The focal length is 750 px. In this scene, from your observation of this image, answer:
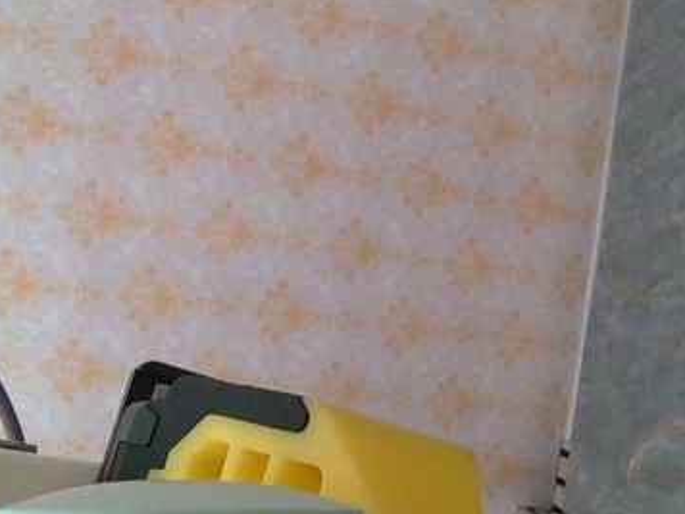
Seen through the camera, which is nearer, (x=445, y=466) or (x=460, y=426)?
(x=445, y=466)

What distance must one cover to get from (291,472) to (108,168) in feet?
2.039

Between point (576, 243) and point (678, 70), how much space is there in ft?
0.735

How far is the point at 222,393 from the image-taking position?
0.144 meters

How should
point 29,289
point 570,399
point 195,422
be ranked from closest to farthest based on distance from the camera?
point 195,422
point 29,289
point 570,399

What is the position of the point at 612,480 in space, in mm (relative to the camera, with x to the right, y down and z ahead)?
(237, 195, 630)

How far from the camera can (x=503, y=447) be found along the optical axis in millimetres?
783

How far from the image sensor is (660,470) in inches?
22.39

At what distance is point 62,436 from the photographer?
68.9 cm

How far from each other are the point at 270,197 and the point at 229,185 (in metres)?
0.039

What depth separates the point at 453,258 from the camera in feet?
2.522

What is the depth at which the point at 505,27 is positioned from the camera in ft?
2.550

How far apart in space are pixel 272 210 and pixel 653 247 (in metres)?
0.347

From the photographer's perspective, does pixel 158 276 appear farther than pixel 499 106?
No

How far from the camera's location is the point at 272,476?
0.122m

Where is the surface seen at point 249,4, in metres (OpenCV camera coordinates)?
(-0.085, -0.231, 0.723)

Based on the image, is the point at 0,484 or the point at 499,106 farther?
the point at 499,106

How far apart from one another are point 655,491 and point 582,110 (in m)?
0.408

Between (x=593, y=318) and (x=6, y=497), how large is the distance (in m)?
0.620

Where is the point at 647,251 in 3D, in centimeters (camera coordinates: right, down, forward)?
(26.1, -0.5, 63.0)

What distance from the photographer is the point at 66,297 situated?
0.690 metres

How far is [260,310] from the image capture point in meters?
0.728

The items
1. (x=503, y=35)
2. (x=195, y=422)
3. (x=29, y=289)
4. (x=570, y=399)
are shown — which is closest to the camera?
(x=195, y=422)
